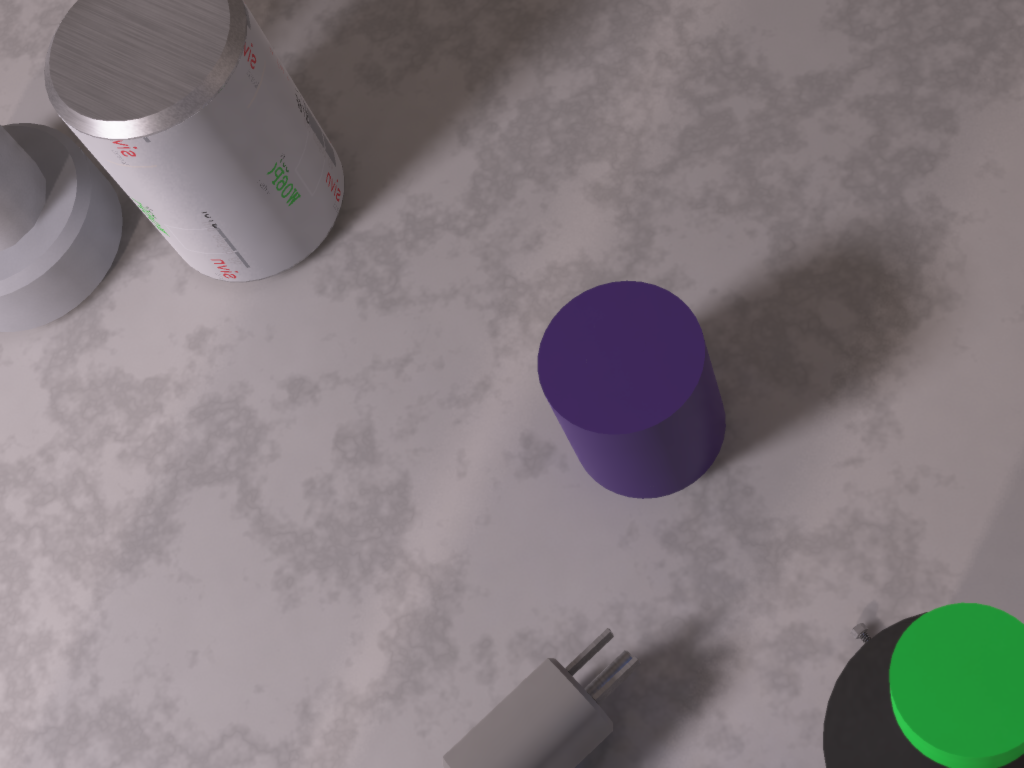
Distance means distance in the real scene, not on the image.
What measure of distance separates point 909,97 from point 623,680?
24.4cm

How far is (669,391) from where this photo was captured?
49.2 cm

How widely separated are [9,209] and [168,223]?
66 millimetres

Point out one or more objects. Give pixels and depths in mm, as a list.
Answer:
- can (199, 130): 528 mm
- plug (546, 717): 479 mm

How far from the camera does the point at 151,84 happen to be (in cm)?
52.5

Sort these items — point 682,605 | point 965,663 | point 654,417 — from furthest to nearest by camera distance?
point 682,605 → point 654,417 → point 965,663

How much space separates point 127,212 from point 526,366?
18.9 cm

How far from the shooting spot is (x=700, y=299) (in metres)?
0.57

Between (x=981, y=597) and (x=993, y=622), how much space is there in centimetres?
20.5

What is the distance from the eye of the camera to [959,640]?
0.30 m

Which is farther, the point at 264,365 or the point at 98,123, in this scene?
the point at 264,365

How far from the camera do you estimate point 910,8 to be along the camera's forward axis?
0.60 metres

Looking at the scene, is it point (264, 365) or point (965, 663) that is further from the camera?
point (264, 365)

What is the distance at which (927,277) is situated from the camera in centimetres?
55.1

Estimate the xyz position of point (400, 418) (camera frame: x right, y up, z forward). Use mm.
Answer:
(-41, -13, 576)

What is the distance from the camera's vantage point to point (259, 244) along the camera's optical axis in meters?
0.59

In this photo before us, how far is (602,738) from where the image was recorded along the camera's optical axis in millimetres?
499

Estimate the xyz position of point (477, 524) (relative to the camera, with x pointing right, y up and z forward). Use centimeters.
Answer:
(-1.2, -4.9, 55.2)
